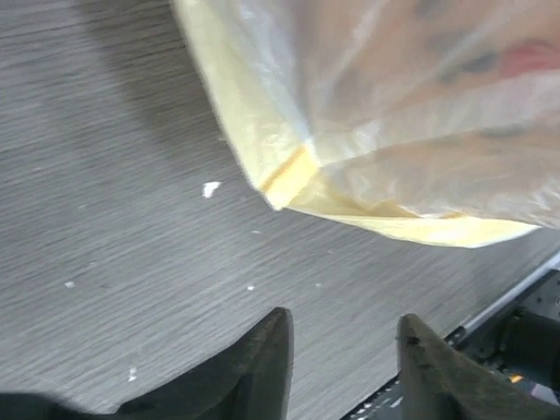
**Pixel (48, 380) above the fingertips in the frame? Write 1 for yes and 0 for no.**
0

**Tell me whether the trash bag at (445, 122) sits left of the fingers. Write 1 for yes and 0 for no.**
0

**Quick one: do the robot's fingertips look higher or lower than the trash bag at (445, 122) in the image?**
lower

